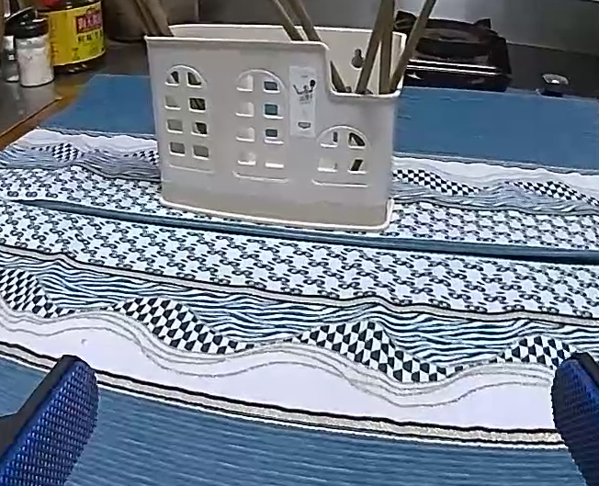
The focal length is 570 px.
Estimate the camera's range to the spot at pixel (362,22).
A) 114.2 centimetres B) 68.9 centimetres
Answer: A
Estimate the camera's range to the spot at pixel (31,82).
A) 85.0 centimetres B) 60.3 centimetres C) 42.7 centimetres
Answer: A
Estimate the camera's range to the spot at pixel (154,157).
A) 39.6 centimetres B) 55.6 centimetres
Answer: B
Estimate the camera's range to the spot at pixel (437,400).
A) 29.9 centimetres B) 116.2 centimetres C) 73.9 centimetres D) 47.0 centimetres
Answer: A
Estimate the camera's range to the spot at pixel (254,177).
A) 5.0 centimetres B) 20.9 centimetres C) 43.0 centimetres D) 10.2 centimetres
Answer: C
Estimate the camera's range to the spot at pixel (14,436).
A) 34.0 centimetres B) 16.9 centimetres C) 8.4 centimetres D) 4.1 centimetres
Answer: C
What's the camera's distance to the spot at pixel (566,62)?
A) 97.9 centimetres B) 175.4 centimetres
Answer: A
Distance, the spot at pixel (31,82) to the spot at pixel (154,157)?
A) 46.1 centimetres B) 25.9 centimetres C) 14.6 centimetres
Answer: A
